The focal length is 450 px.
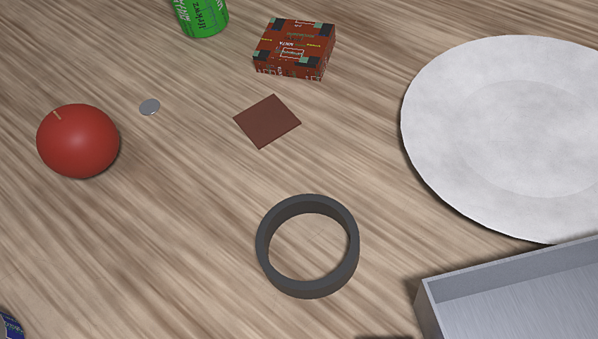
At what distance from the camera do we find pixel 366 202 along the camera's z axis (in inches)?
17.17

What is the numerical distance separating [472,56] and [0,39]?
63.7cm

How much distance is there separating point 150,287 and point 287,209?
143mm

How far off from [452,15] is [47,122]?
47.9cm

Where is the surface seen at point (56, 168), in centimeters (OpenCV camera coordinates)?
(-24.0, -0.1, 44.8)

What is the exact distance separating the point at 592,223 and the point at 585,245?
66 millimetres

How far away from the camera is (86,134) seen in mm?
441

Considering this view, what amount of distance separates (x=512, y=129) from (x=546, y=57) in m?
0.105

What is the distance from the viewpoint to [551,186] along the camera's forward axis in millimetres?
420

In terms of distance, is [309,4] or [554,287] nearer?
[554,287]

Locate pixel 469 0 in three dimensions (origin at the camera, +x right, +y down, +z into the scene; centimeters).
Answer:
(21.8, -21.6, 58.1)

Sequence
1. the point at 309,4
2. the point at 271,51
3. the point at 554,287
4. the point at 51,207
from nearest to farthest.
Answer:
1. the point at 554,287
2. the point at 51,207
3. the point at 271,51
4. the point at 309,4

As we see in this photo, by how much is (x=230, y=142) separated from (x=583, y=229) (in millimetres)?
343

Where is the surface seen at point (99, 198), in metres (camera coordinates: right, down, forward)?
(-0.209, 0.031, 0.473)

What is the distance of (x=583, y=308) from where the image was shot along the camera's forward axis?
14.14 inches

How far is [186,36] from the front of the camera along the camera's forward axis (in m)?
0.603

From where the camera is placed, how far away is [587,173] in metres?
0.423

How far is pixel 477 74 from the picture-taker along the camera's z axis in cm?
49.8

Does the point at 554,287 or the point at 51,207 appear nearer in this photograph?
the point at 554,287

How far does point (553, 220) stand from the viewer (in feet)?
1.285

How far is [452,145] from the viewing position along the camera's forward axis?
17.90 inches

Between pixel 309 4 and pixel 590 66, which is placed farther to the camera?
pixel 309 4

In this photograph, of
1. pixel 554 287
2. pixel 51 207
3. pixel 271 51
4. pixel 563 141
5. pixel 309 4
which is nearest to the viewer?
pixel 554 287
